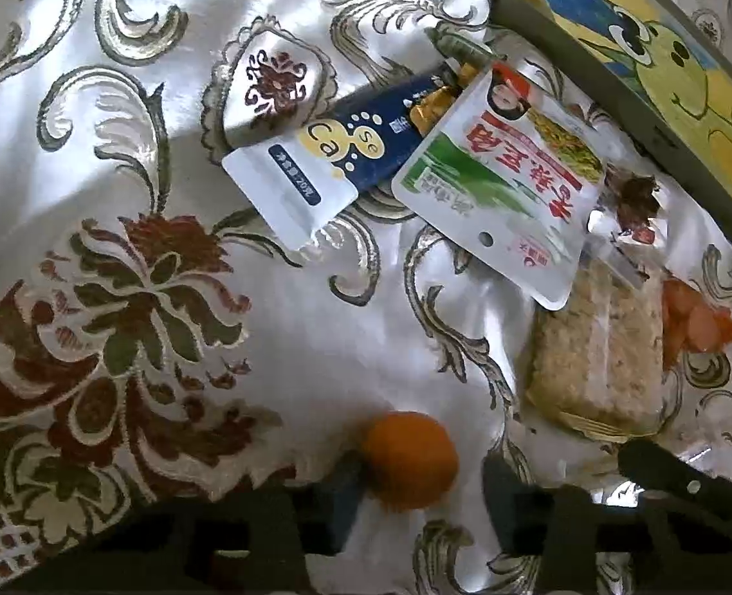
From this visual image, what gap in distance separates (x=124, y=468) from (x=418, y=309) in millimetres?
132

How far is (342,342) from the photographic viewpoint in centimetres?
17.7

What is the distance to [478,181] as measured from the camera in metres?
0.22

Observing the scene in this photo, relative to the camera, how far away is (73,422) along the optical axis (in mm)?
113

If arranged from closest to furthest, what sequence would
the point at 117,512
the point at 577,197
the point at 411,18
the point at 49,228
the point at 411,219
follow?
the point at 117,512
the point at 49,228
the point at 411,219
the point at 577,197
the point at 411,18

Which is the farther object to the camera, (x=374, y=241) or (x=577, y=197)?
(x=577, y=197)

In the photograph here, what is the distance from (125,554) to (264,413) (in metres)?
0.09

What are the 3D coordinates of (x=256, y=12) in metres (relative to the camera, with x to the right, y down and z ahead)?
(-0.051, -0.124, 0.179)

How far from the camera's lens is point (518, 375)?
211 mm

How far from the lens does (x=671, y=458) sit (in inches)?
5.68

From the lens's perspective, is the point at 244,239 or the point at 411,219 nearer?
the point at 244,239

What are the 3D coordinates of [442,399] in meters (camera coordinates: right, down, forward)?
(0.029, 0.039, 0.180)

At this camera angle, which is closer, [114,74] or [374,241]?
[114,74]

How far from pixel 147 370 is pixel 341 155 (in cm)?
11.2

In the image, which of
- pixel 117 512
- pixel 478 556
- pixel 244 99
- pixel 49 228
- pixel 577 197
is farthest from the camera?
pixel 577 197

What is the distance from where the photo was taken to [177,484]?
0.13m

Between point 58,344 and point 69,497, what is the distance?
43mm

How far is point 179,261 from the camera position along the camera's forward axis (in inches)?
6.22

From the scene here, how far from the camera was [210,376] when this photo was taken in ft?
0.47

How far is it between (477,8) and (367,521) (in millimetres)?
338

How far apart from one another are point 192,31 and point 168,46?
12 millimetres

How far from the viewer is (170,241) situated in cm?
16.2

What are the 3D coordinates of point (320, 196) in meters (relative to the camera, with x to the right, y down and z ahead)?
(-0.018, -0.039, 0.181)
